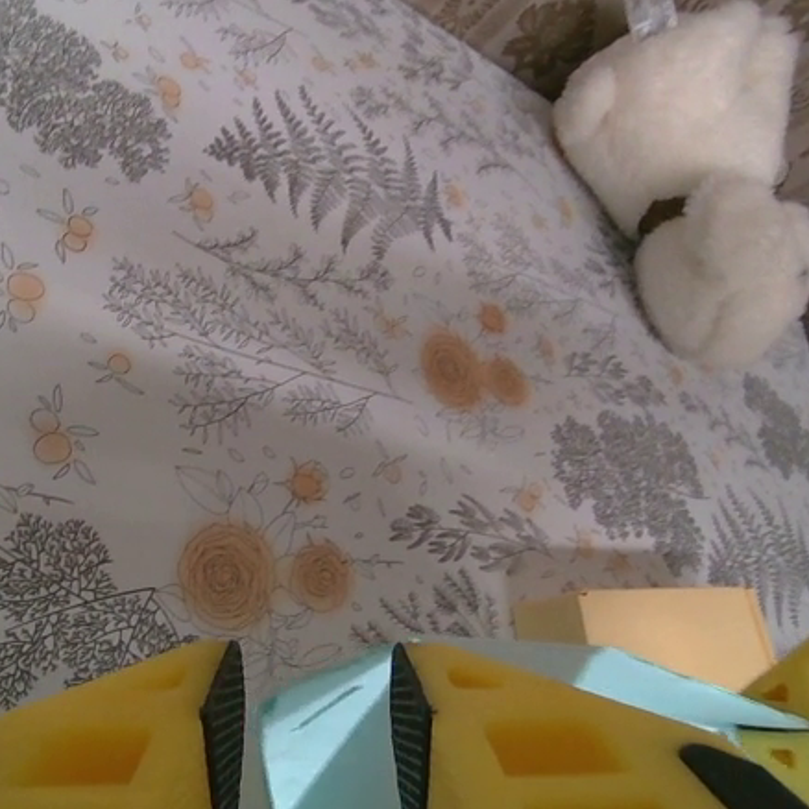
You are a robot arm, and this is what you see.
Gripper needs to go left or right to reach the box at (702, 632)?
right
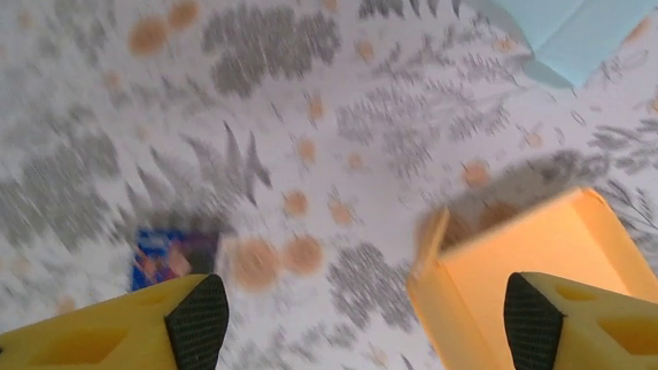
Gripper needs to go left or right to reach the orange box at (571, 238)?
right
